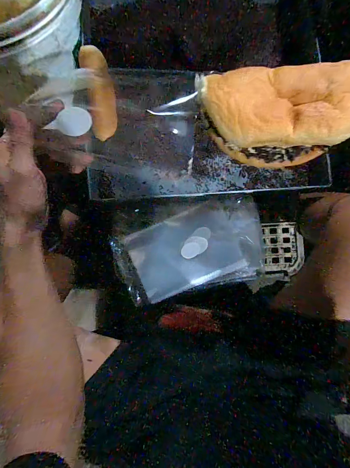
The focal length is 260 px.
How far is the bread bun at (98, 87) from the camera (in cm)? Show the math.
Edge pixels: (89, 45), (108, 139)
True size ≈ 17.8 cm
Size in pixels = √((108 - 89)² + (139 - 45)²) = 96 px
Depth = focal length × true size / size in pixels = 260 × 17.8 / 96 = 48.2 cm
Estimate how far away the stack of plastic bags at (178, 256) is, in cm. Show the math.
Edge pixels: (113, 259), (261, 237)
True size ≈ 30.8 cm
Size in pixels = √((261 - 113)² + (259 - 237)²) = 150 px
Depth = focal length × true size / size in pixels = 260 × 30.8 / 150 = 53.4 cm
